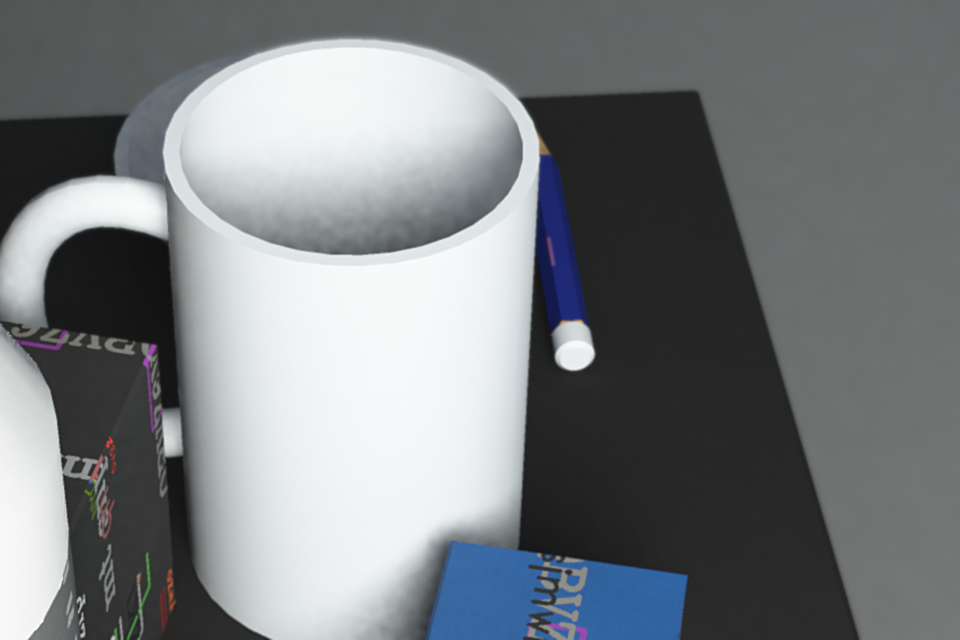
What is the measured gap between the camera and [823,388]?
1.85m

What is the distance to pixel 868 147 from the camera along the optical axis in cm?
206.8

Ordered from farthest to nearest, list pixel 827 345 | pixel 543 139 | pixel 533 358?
pixel 827 345 → pixel 543 139 → pixel 533 358

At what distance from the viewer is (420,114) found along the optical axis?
51.0 centimetres

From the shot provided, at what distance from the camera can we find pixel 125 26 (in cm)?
216.6

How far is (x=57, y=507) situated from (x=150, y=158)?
10.73 inches

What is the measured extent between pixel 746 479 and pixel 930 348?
135.3 cm

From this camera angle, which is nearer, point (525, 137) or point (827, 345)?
point (525, 137)

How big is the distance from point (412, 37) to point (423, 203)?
5.431 feet

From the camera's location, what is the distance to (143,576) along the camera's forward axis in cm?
49.8

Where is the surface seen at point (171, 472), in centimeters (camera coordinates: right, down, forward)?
(-6.6, 3.3, 55.6)

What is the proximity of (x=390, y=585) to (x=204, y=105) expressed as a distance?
10.0 centimetres

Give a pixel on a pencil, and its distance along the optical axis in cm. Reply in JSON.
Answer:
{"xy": [560, 270], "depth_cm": 59.8}

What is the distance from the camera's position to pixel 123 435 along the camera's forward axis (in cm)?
46.8

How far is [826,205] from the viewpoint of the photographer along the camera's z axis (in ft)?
6.59

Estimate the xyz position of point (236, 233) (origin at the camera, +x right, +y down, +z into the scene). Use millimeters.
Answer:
(-43, -15, 459)

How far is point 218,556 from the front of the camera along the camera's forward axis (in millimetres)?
518

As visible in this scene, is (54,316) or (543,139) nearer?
(54,316)
